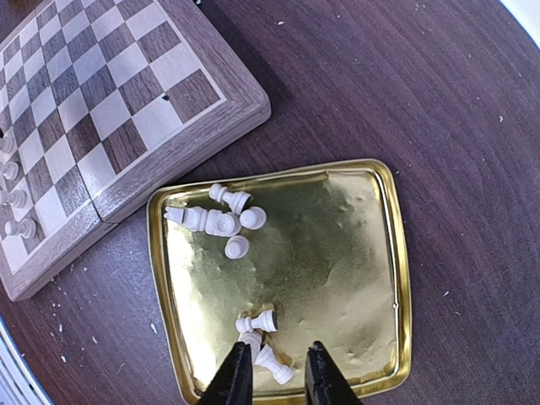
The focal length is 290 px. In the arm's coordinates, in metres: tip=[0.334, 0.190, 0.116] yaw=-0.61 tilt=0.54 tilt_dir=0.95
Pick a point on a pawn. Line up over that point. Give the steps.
Pawn: at (267, 322)
Going straight down, the gripper lands at: (277, 297)
Offset right in the picture ≈ -0.007 m
Offset up in the picture ≈ -0.016 m
Picture right, in the arm's axes = (cos(yaw), sin(yaw)) = (cos(-0.61), sin(-0.61)) = (0.820, -0.573)
Picture up, in the arm's axes = (-sin(yaw), cos(yaw)) = (0.573, 0.820)
Move = offset right × picture right + offset up × picture up = -0.007 × (0.820, -0.573) + (-0.016) × (0.573, 0.820) = (-0.015, -0.009) m
Target = tip + move = (0.334, 0.190) + (-0.015, -0.009) = (0.319, 0.181) m
Length of the move = √((-0.015)² + (-0.009)²) = 0.017 m
Lined up already (within 0.02 m)? 0.017 < 0.02, so yes
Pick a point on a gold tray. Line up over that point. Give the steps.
Gold tray: at (325, 261)
Going straight down, the gripper lands at: (277, 297)
Offset right in the picture ≈ 0.034 m
Offset up in the picture ≈ 0.025 m
Picture right, in the arm's axes = (cos(yaw), sin(yaw)) = (cos(-0.61), sin(-0.61)) = (0.820, -0.573)
Picture up, in the arm's axes = (-sin(yaw), cos(yaw)) = (0.573, 0.820)
Move = offset right × picture right + offset up × picture up = 0.034 × (0.820, -0.573) + 0.025 × (0.573, 0.820) = (0.042, 0.001) m
Target = tip + move = (0.334, 0.190) + (0.042, 0.001) = (0.376, 0.191) m
Length of the move = √(0.042² + 0.001²) = 0.042 m
Lined up already (within 0.02 m)? 0.042 ≥ 0.02, so no
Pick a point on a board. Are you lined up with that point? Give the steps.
Board: at (122, 93)
Going straight down, the gripper lands at: (277, 297)
Offset right in the picture ≈ -0.113 m
Offset up in the picture ≈ 0.146 m
Picture right, in the arm's axes = (cos(yaw), sin(yaw)) = (cos(-0.61), sin(-0.61)) = (0.820, -0.573)
Picture up, in the arm's axes = (-sin(yaw), cos(yaw)) = (0.573, 0.820)
Move = offset right × picture right + offset up × picture up = -0.113 × (0.820, -0.573) + 0.146 × (0.573, 0.820) = (-0.009, 0.184) m
Target = tip + move = (0.334, 0.190) + (-0.009, 0.184) = (0.325, 0.374) m
Length of the move = √((-0.009)² + 0.184²) = 0.184 m
Lined up (within 0.02 m)? 0.184 ≥ 0.02, so no
